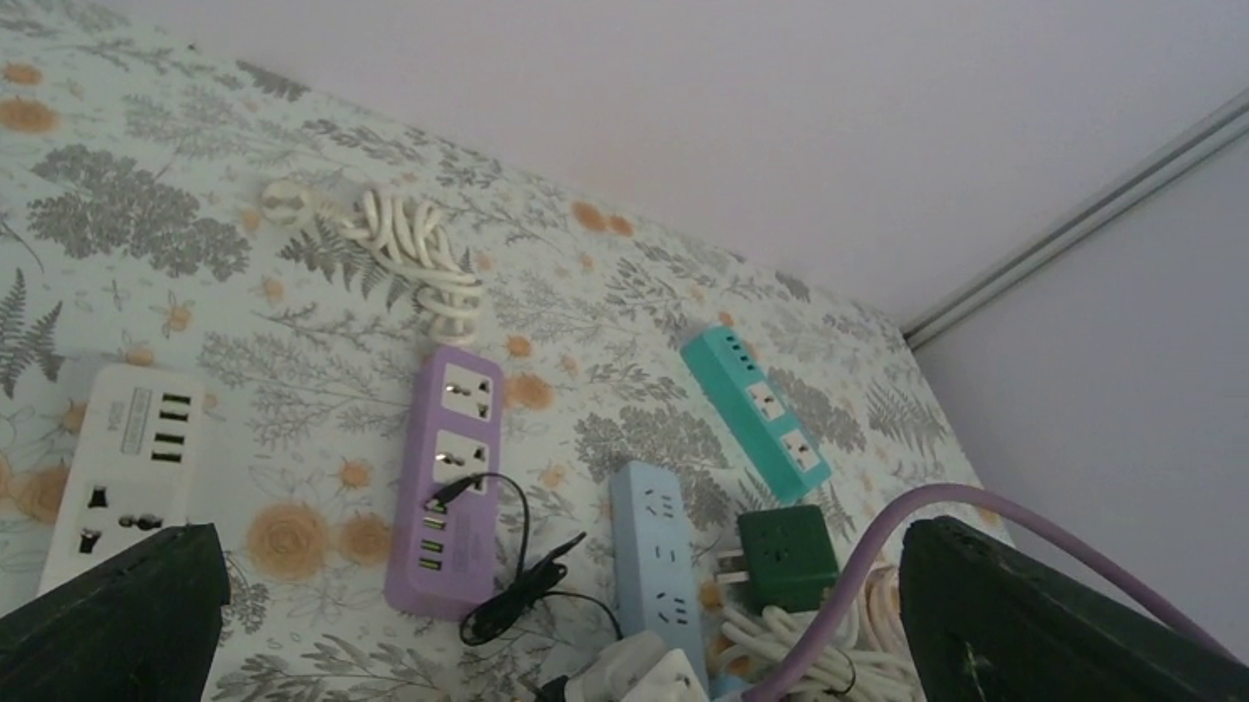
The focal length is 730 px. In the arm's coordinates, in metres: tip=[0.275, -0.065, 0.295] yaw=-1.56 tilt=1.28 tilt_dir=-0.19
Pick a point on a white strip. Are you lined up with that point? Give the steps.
White strip: pixel (133, 476)
Going straight down, the gripper lands: below the image
Gap right in the image ≈ -0.059 m
Gap up in the image ≈ 0.127 m
Image right, in the arm's axes = (cos(yaw), sin(yaw)) = (cos(-1.56), sin(-1.56)) = (0.011, -1.000)
Image up, in the arm's axes = (-sin(yaw), cos(yaw)) = (1.000, 0.011)
Move = gap right × image right + gap up × image up = -0.059 × (0.011, -1.000) + 0.127 × (1.000, 0.011) = (0.126, 0.060) m
Target = tip + move = (0.275, -0.065) + (0.126, 0.060) = (0.401, -0.005) m
Length of the move = √(0.126² + 0.060²) = 0.140 m
Lined up (within 0.02 m)? 0.140 ≥ 0.02, so no
